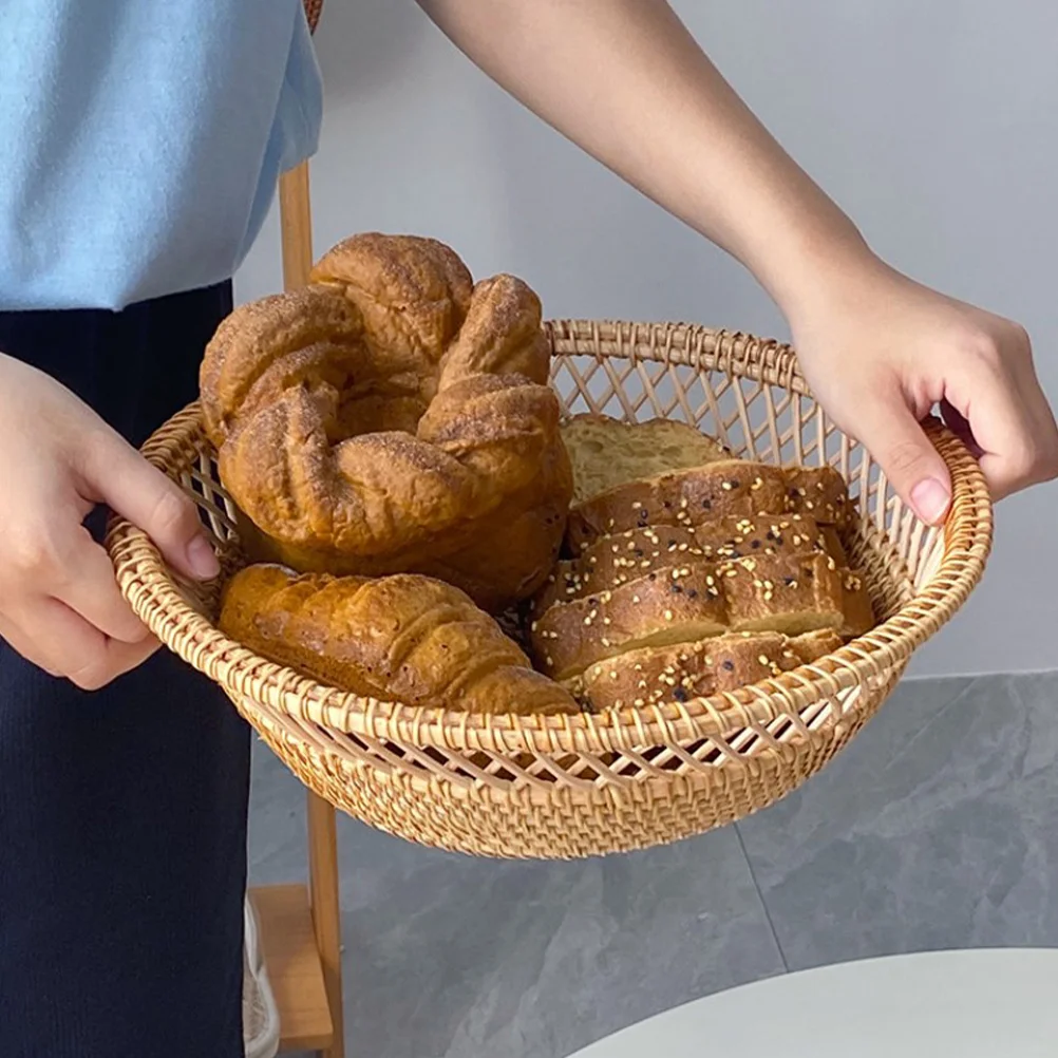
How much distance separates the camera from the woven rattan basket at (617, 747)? Approx. 81.3 centimetres
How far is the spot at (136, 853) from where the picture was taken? Approx. 107.7 centimetres
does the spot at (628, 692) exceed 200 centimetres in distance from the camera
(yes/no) No
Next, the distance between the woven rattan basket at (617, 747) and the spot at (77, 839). Approx. 35.2 centimetres
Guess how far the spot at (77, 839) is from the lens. Approx. 104.6 centimetres
